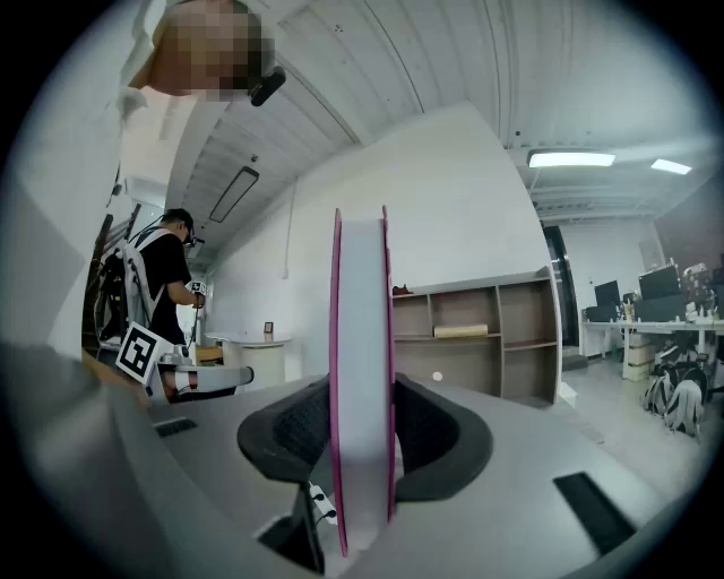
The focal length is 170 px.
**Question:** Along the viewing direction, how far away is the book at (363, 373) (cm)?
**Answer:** It's 8.8cm away.

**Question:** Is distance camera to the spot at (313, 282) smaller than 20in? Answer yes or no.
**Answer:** no

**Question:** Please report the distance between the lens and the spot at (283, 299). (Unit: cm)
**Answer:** 155.1cm, roughly.

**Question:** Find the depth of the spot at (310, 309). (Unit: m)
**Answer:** About 1.343m from the camera.

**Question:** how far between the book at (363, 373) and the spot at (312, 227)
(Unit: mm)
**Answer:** Straight line: 1598mm.

